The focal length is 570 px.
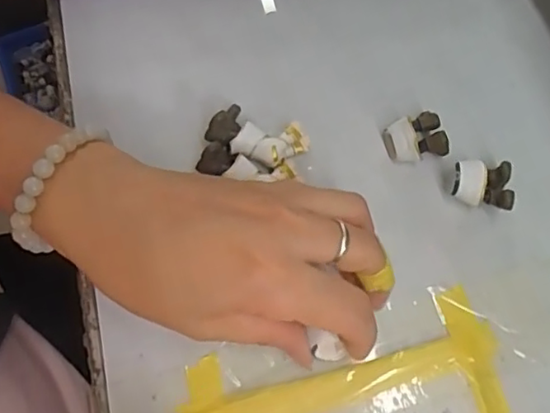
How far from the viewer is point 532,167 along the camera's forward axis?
29.6 centimetres

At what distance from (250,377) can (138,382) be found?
0.050 metres

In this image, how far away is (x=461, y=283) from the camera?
28.4 centimetres

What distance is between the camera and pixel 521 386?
0.892 ft

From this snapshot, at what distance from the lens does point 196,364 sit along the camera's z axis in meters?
0.275

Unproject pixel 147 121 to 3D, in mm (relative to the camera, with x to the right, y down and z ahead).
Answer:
(-72, -49, 314)

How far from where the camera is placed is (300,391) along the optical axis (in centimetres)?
27.1

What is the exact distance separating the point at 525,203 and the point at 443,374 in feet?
0.306

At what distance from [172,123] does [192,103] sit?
0.016 metres

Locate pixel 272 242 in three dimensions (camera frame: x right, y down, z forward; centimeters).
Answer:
(-0.1, 1.1, 21.3)

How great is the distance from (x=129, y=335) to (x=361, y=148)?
14.5 centimetres

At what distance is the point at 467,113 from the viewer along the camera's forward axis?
0.298 meters

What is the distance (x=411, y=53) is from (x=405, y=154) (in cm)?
5.9

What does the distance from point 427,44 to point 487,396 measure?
172 millimetres

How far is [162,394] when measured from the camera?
27.3cm

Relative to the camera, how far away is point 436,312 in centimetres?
28.0

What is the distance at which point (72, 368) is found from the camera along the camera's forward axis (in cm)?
38.4

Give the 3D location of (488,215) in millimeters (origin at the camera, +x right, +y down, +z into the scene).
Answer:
(106, 3, 291)
